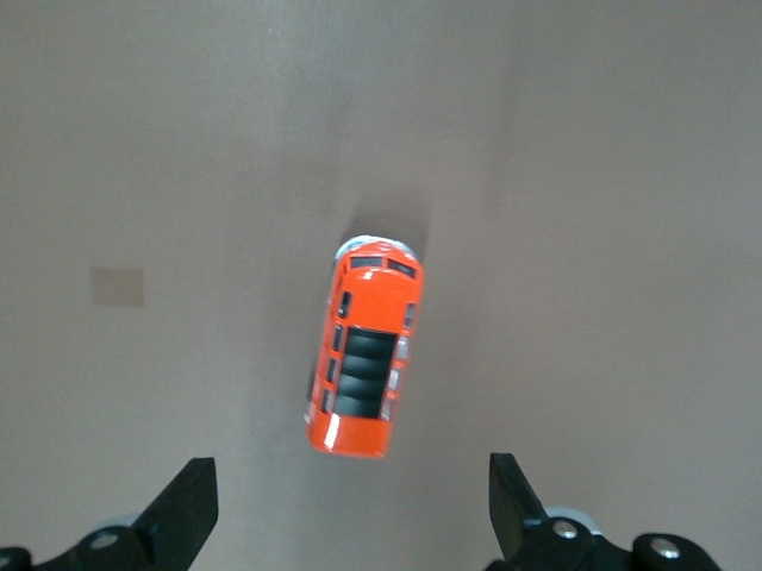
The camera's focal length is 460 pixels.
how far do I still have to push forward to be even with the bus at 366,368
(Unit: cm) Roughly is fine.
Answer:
Approx. 9 centimetres
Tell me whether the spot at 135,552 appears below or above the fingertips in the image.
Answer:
Below
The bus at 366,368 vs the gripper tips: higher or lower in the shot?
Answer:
Higher
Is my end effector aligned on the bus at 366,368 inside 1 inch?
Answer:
Yes
